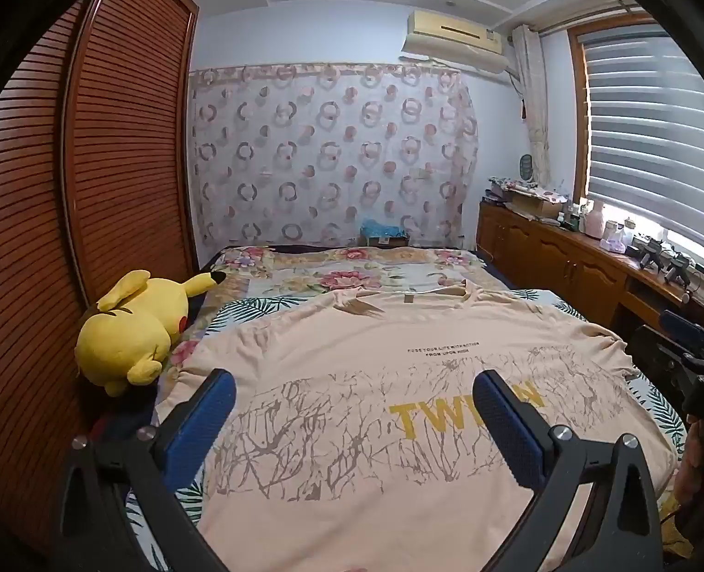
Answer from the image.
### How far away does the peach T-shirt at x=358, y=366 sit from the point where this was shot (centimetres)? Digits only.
33.3

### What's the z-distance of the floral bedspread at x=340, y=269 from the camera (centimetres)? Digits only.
135.3

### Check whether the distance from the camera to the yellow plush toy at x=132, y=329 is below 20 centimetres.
Nope.

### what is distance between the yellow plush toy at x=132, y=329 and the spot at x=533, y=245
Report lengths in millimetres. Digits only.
2055

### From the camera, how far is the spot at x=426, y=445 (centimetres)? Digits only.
22.7

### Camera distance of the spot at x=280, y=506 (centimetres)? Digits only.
16.6

